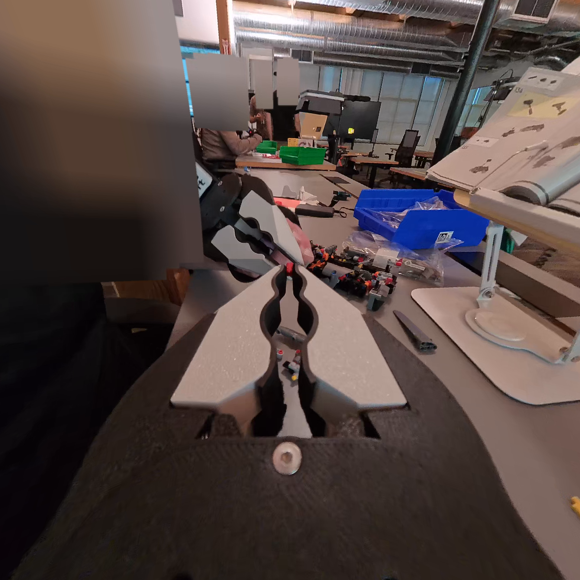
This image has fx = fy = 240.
lens-to-pixel (529, 19) distance: 366.2 centimetres
depth at pixel (485, 188): 32.8 centimetres
spatial distance pixel (529, 19) to pixel (59, 457): 664.6 centimetres
pixel (371, 363) camera distance: 7.5 centimetres
farther one between pixel (59, 457) and pixel (516, 185): pixel (516, 185)
pixel (433, 317) depth (from camera): 37.9 centimetres
pixel (303, 352) distance from lens: 7.8 centimetres
